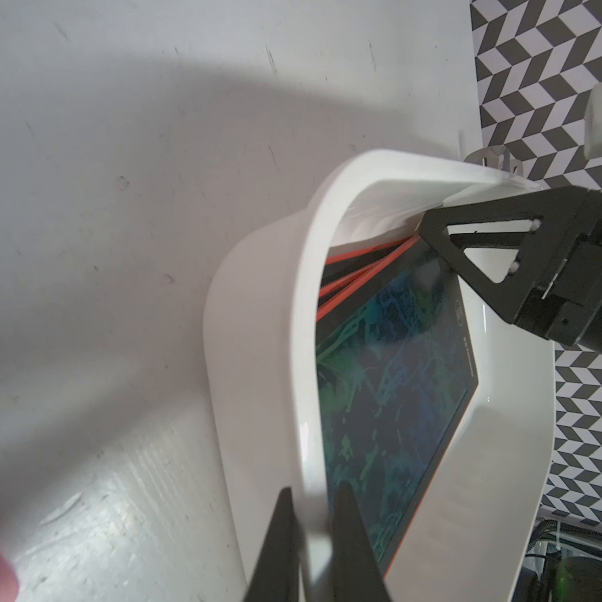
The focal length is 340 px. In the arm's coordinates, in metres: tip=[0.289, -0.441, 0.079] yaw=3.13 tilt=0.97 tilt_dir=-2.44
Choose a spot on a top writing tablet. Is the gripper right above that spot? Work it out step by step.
Top writing tablet: at (392, 375)
Going straight down, the gripper lands at: (181, 463)
Error right in the picture ≈ 0.089 m
Error up in the picture ≈ 0.030 m
Picture right, in the arm's axes = (cos(yaw), sin(yaw)) = (cos(3.13), sin(3.13)) = (-1.000, 0.012)
Picture up, in the arm's axes = (-sin(yaw), cos(yaw)) = (-0.012, -1.000)
Move = error right · picture right + error up · picture up = 0.089 · (-1.000, 0.012) + 0.030 · (-0.012, -1.000) = (-0.089, -0.029) m
Target = tip + move = (0.289, -0.441) + (-0.089, -0.029) = (0.200, -0.470) m
Length of the move = √((-0.089)² + (-0.029)²) = 0.094 m
Lined up (within 0.02 m)? 0.094 ≥ 0.02, so no
